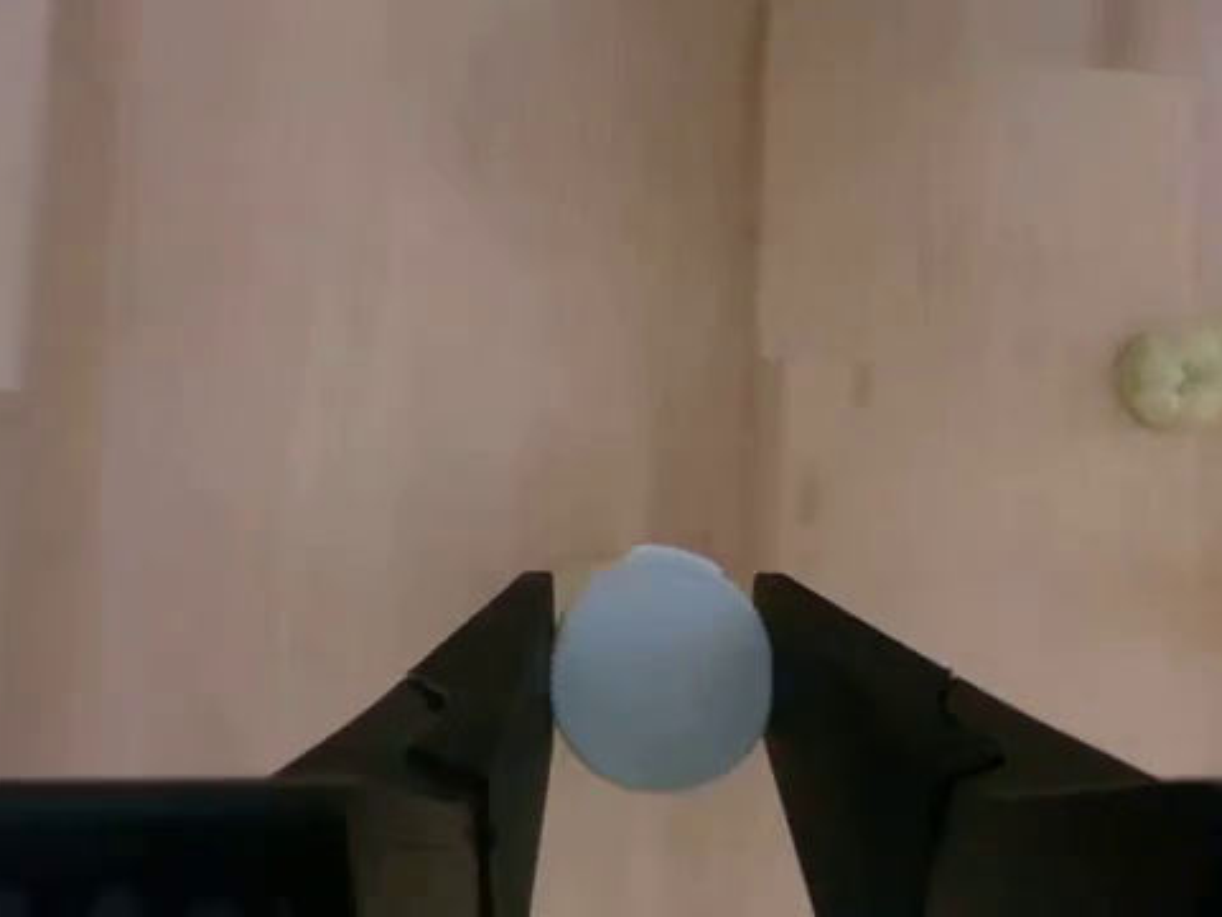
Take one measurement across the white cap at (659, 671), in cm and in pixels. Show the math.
Actual span ≈ 2.6 cm
Opposite edges: (659, 546), (659, 790)
Span in pixels = 790 − 546 = 244 px
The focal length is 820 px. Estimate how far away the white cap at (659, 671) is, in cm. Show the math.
Distance = focal length × actual span ÷ span in pixels = 820 × 2.6 ÷ 244 = 8.7 cm
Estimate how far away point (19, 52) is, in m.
0.16
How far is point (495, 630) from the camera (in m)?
0.09
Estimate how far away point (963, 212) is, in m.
0.17
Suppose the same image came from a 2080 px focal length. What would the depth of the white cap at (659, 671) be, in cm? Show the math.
Distance = focal length × actual span ÷ span in pixels = 2080 × 2.6 ÷ 244 = 22.2 cm
